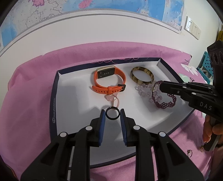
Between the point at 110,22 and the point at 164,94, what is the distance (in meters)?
0.249

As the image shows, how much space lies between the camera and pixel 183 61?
358 millimetres

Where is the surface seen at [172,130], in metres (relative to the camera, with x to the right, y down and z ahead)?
(0.094, 0.063, 0.098)

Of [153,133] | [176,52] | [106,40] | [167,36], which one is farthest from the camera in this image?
[176,52]

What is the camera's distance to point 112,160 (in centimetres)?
9.4

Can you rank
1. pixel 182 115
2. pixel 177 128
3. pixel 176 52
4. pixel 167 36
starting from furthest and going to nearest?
pixel 176 52 > pixel 167 36 > pixel 182 115 > pixel 177 128

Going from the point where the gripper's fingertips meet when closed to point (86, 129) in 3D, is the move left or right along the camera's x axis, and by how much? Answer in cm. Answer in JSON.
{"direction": "left", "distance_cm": 2.5}

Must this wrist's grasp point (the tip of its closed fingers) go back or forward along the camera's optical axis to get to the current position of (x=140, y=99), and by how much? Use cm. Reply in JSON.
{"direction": "forward", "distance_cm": 3.5}

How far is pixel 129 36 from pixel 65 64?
0.233 meters

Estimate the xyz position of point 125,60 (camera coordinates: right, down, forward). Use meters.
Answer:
(0.034, -0.074, 0.207)

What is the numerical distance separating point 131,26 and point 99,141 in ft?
1.018

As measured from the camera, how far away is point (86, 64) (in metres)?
0.182

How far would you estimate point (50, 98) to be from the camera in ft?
0.382

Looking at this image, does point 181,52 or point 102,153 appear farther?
point 181,52

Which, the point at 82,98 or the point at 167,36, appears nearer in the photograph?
the point at 82,98

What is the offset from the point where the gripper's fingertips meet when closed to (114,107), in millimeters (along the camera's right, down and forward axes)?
(4, -5, 12)

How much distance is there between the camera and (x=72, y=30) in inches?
7.34

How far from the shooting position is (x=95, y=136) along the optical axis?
0.238 feet

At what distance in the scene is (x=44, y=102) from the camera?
141 mm

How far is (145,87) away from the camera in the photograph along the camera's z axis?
0.579 feet

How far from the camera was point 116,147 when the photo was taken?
0.107m

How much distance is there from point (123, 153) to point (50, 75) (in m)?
0.254

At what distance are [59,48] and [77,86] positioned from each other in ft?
0.535

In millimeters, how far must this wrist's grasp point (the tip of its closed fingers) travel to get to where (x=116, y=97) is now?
38

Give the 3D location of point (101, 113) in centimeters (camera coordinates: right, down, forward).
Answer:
(-1.4, 3.1, 11.2)

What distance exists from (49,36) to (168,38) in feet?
1.544
